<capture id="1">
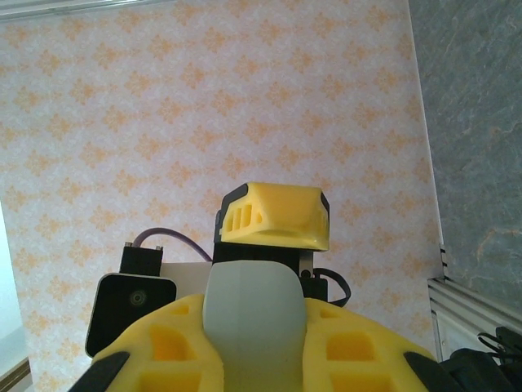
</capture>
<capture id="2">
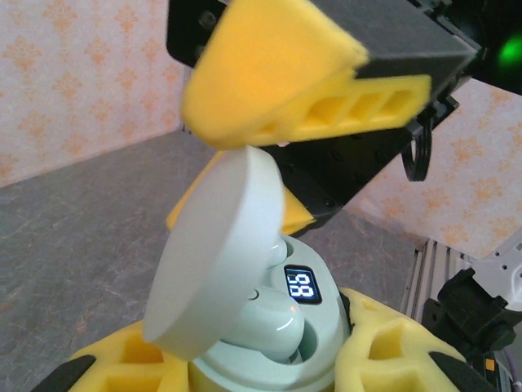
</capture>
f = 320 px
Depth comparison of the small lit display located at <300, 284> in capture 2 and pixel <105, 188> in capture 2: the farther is pixel <105, 188> in capture 2.
